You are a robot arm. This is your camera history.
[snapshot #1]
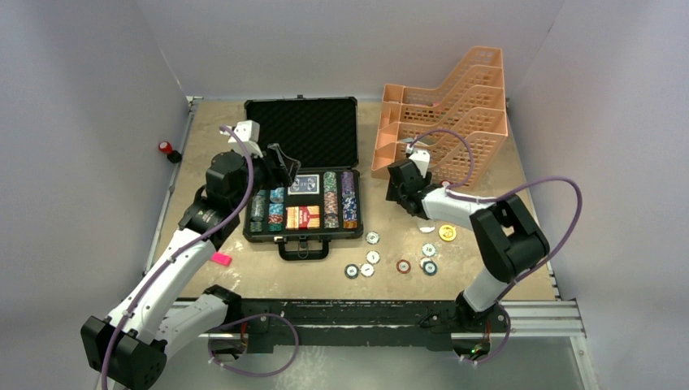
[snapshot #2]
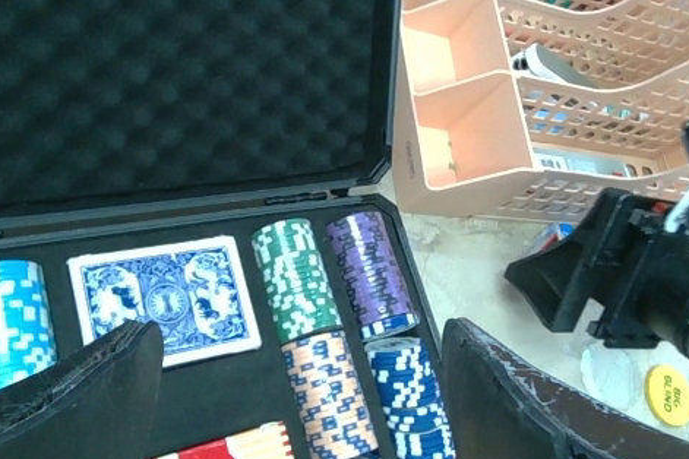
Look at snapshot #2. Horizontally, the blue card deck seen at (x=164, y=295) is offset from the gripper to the left.
